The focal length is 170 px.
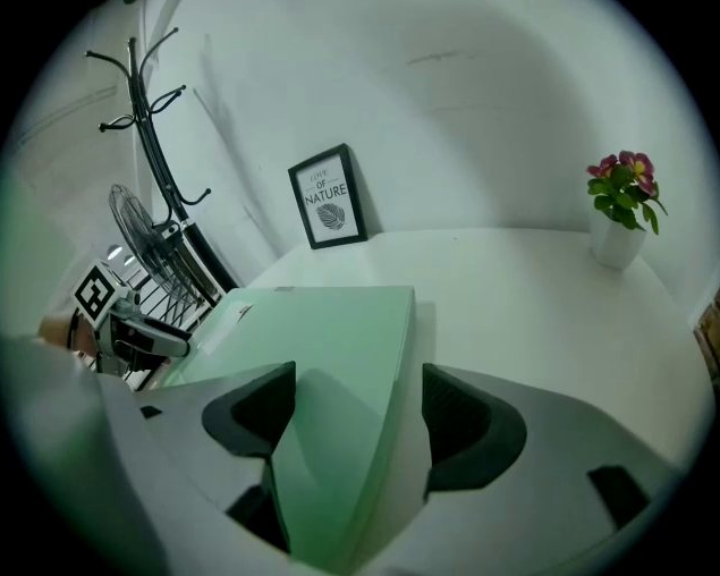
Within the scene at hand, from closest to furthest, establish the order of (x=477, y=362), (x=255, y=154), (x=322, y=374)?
1. (x=322, y=374)
2. (x=477, y=362)
3. (x=255, y=154)

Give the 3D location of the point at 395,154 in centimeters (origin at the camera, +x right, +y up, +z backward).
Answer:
(6.4, 23.8, -25.7)

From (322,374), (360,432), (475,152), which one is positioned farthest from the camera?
(475,152)

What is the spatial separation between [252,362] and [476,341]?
0.636 feet

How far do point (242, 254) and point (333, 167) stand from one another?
0.71 metres

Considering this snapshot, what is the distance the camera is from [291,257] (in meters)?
0.43

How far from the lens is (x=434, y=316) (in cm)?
17.4

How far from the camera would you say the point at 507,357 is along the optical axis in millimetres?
114

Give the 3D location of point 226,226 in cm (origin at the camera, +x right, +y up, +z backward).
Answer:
(-63.2, 28.9, -66.0)

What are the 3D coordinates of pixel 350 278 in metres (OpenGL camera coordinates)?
(-0.015, 0.016, -0.277)

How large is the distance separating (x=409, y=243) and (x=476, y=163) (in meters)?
0.18

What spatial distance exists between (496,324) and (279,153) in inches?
21.02

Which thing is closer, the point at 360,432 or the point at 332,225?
the point at 360,432

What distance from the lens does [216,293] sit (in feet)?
8.26

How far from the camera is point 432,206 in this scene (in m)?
0.29

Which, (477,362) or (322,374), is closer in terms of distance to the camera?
(322,374)

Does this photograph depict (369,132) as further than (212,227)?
No

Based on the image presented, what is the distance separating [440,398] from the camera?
66mm

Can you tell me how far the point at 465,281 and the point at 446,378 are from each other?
166 mm

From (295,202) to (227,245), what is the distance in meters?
0.66

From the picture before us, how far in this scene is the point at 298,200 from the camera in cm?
36.4

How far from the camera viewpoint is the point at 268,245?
1.973 ft

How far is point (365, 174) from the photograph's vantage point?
303mm
